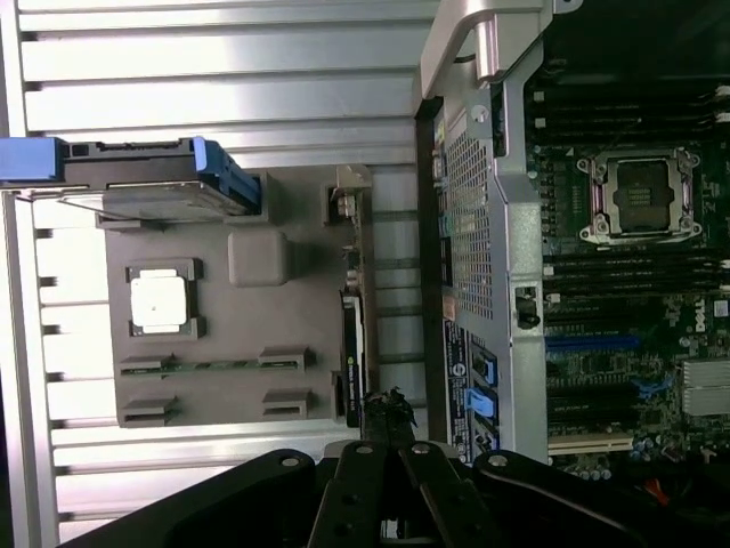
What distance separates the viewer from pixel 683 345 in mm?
366

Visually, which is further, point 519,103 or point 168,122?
point 168,122

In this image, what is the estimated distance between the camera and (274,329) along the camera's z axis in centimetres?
37.2

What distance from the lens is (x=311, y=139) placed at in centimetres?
37.2

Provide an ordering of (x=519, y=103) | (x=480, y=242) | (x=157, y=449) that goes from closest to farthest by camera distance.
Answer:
(x=519, y=103), (x=480, y=242), (x=157, y=449)

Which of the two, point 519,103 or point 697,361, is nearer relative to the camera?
point 519,103

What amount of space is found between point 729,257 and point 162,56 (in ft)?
1.611

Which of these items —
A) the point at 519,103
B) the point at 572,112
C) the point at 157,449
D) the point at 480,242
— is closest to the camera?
the point at 519,103

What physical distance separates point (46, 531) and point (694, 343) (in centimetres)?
56.9

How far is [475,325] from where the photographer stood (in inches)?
10.60

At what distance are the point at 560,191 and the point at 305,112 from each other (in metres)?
0.217

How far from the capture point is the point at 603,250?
359 mm

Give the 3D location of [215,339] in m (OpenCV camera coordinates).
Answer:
(-0.123, 0.050, 0.370)

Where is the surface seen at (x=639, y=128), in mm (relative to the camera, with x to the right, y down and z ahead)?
(221, -121, 357)

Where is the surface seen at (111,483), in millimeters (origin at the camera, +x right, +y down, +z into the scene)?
(-216, 175, 380)

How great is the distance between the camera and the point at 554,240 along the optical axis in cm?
36.0

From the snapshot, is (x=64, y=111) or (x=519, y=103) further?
(x=64, y=111)

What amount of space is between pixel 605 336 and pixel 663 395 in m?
0.071

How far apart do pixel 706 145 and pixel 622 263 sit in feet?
0.389

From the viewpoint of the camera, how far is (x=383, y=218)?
1.234ft

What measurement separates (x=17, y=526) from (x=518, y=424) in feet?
1.402

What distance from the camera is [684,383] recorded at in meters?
0.361

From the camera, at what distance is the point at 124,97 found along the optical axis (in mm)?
367
